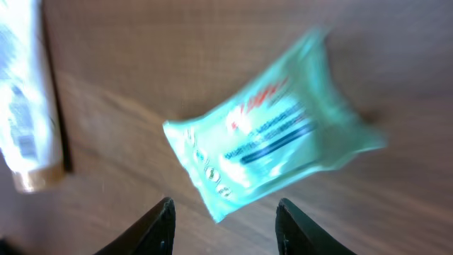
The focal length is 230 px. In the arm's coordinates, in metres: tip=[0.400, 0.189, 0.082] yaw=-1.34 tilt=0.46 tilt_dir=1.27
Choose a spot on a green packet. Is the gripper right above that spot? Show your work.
Green packet: at (285, 132)
Where the gripper would land: (258, 167)
Gap right in the image ≈ 0.015 m
Gap up in the image ≈ 0.024 m
Image right, in the arm's axes = (cos(yaw), sin(yaw)) = (cos(-1.34), sin(-1.34)) = (0.229, -0.973)
Image up, in the arm's axes = (-sin(yaw), cos(yaw)) = (0.973, 0.229)
Move = gap right × image right + gap up × image up = 0.015 × (0.229, -0.973) + 0.024 × (0.973, 0.229) = (0.027, -0.009) m
New position = tip + move = (0.400, 0.189) + (0.027, -0.009) = (0.427, 0.180) m
Distance to move = √(0.027² + (-0.009)²) = 0.028 m
Lined up (within 0.02 m)? 0.028 ≥ 0.02, so no
